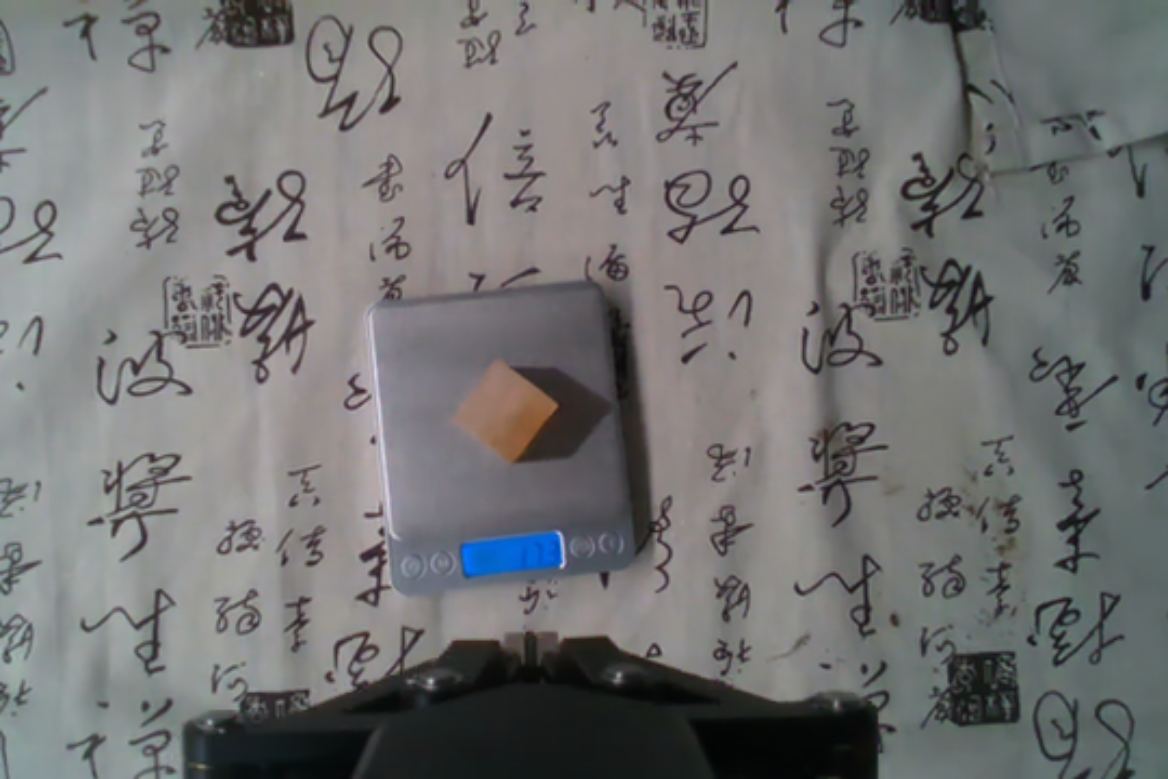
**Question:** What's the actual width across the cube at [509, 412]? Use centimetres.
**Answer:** 3.2 cm.

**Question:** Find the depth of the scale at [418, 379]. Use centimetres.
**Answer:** 41.4 cm.

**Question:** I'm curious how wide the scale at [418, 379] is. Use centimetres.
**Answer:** 10.6 cm.

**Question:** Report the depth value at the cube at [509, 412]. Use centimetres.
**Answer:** 38.2 cm.

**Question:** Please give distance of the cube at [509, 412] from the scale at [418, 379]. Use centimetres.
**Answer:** 5.3 cm.

